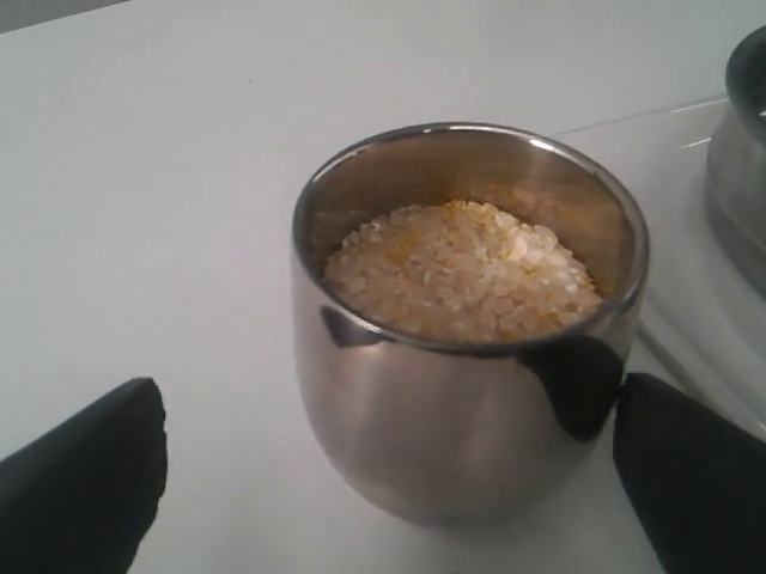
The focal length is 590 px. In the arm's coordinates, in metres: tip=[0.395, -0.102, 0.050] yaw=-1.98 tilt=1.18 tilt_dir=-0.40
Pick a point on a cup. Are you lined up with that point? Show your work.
Cup: at (395, 396)
Where the gripper would land, going straight down: (389, 417)
Offset right in the picture ≈ 0.001 m
Offset up in the picture ≈ -0.005 m (measured parallel to the ground, though from here the point appears above the landing spot)
Picture right, in the arm's axes = (cos(yaw), sin(yaw)) = (cos(-1.98), sin(-1.98)) = (-0.398, -0.917)
Picture up, in the arm's axes = (-sin(yaw), cos(yaw)) = (0.917, -0.398)
Move = offset right · picture right + offset up · picture up = 0.001 · (-0.398, -0.917) + (-0.005) · (0.917, -0.398) = (-0.005, 0.001) m
Target = tip + move = (0.395, -0.102) + (-0.005, 0.001) = (0.390, -0.101) m
Length of the move = √((-0.005)² + 0.001²) = 0.005 m
Lined up (within 0.02 m)? 0.005 < 0.02, so yes
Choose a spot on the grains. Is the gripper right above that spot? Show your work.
Grains: at (461, 269)
Where the gripper would land, going straight down: (389, 417)
Offset right in the picture ≈ 0.016 m
Offset up in the picture ≈ 0.030 m
Picture right, in the arm's axes = (cos(yaw), sin(yaw)) = (cos(-1.98), sin(-1.98)) = (-0.398, -0.917)
Picture up, in the arm's axes = (-sin(yaw), cos(yaw)) = (0.917, -0.398)
Move = offset right · picture right + offset up · picture up = 0.016 · (-0.398, -0.917) + 0.030 · (0.917, -0.398) = (0.021, -0.027) m
Target = tip + move = (0.395, -0.102) + (0.021, -0.027) = (0.416, -0.129) m
Length of the move = √(0.021² + (-0.027)²) = 0.034 m
Lined up (within 0.02 m)? 0.034 ≥ 0.02, so no
